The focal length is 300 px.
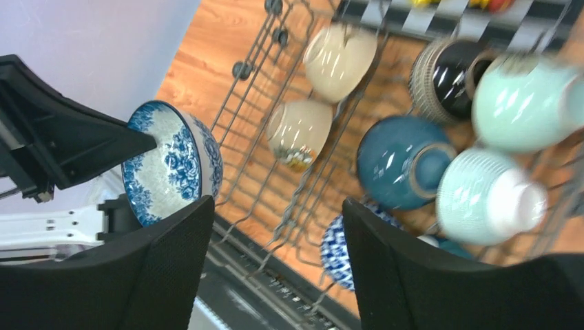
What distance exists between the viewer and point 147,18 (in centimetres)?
69.1

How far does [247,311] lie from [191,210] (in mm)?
436

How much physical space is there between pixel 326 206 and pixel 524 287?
17.06 inches

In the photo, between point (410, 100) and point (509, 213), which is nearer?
point (509, 213)

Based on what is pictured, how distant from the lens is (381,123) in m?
0.354

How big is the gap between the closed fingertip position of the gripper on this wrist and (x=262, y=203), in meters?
0.378

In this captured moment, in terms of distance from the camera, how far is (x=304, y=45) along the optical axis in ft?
1.783

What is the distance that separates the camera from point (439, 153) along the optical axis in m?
0.317

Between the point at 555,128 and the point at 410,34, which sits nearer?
the point at 555,128

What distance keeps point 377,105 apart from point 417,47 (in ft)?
0.343

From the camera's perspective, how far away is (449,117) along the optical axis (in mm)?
347

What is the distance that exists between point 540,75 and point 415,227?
0.722ft

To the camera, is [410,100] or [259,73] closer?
[410,100]

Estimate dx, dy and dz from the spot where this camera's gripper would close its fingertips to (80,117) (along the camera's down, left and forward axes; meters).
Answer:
(-0.058, 0.166, 0.092)

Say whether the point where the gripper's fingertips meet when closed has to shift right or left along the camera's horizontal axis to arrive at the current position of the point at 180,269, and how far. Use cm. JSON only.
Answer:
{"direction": "left", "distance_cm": 3.2}

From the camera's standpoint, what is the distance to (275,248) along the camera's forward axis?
0.490 metres

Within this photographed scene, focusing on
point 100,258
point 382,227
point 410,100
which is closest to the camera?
point 100,258

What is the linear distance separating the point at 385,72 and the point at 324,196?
217 millimetres

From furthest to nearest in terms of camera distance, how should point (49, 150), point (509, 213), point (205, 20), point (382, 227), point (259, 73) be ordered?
1. point (205, 20)
2. point (259, 73)
3. point (509, 213)
4. point (49, 150)
5. point (382, 227)

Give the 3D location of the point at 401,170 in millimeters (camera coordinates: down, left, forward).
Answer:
(8, -122, 319)

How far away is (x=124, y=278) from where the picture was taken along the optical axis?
68 millimetres

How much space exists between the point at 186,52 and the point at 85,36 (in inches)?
7.97

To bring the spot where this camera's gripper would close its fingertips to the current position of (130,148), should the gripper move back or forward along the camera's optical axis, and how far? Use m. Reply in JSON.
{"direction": "forward", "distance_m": 0.126}

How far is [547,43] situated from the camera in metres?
0.357

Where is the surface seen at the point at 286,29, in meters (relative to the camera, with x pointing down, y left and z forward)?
(-0.246, 0.005, 0.542)

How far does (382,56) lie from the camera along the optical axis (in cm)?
47.0

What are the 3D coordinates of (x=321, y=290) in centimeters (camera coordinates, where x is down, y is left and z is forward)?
(19.2, -5.0, 44.5)
